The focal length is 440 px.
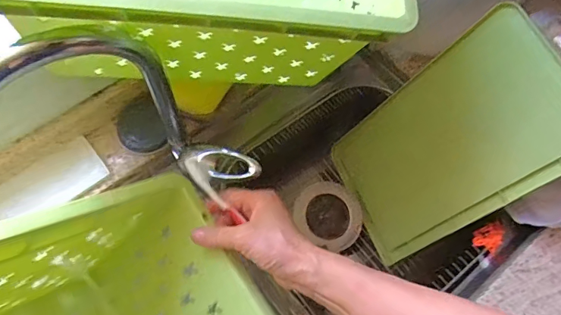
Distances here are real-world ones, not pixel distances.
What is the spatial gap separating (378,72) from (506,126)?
0.680 feet

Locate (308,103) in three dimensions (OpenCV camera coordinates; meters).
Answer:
(0.045, -0.085, 0.689)

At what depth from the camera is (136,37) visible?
39.3cm

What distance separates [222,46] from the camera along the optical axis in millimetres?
433

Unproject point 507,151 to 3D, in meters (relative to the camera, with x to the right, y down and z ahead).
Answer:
(0.305, -0.009, 0.591)

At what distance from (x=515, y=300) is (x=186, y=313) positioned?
0.397 metres

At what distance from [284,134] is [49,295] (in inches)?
14.84

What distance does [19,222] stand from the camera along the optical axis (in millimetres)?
357

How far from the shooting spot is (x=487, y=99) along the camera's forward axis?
0.603 m

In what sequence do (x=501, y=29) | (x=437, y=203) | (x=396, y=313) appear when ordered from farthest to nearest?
(x=437, y=203)
(x=501, y=29)
(x=396, y=313)

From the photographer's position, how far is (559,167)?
1.694 ft

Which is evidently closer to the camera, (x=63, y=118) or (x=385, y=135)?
(x=63, y=118)

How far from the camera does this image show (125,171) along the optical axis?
600mm

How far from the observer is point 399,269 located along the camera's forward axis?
27.31 inches

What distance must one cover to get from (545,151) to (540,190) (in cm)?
4.9

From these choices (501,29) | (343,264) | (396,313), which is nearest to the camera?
(396,313)

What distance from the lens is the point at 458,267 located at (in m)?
0.590

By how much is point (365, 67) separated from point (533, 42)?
0.238 metres

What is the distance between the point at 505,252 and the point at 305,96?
1.184ft

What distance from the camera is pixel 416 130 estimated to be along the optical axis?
0.686 m

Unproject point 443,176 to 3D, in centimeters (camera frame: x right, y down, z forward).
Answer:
(24.7, 2.9, 66.3)

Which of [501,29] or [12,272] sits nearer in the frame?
[12,272]

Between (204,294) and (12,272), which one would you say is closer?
(12,272)
